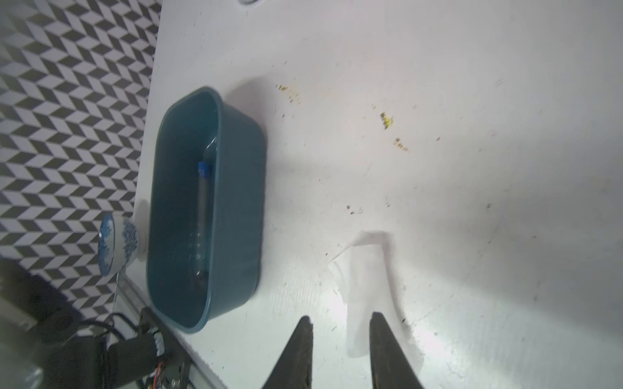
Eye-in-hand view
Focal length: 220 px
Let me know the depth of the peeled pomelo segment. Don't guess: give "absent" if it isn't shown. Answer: absent
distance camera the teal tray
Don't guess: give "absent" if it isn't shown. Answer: Maybe 0.225 metres.
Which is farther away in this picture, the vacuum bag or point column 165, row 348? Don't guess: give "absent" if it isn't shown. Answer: absent
